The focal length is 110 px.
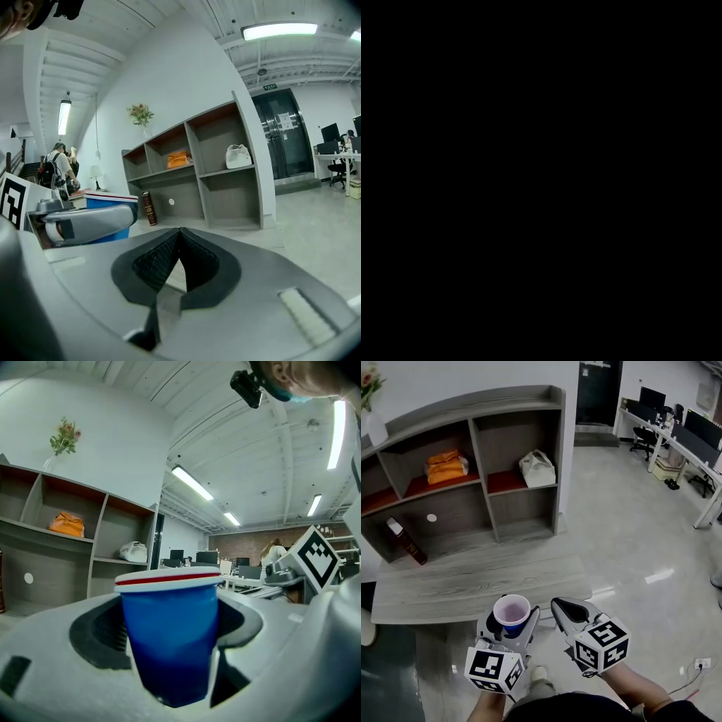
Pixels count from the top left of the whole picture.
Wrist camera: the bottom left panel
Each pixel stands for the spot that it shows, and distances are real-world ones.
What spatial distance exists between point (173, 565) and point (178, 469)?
2563 mm

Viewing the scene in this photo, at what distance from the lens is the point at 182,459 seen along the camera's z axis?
1793 mm

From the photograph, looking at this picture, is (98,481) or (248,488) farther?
(248,488)

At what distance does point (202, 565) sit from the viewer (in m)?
2.548

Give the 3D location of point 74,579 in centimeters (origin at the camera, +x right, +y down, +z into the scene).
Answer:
(-49.1, 18.3, 33.9)

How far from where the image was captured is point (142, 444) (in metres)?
0.642

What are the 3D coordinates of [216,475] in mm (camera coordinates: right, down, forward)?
(833, -1466, 2154)

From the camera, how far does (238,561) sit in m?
3.861

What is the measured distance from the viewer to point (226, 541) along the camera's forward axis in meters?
5.230

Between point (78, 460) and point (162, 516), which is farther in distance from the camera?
point (162, 516)

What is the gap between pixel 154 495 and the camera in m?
0.710

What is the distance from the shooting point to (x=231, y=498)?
2.904m

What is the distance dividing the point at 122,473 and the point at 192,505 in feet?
10.286

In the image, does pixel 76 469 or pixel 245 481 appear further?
pixel 245 481

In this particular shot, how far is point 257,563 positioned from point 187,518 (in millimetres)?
3575

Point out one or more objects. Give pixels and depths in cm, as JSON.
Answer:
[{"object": "cup", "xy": [168, 632], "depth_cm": 6.4}]

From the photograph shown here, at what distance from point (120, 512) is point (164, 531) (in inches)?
131.18

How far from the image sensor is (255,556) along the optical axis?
168.82 inches
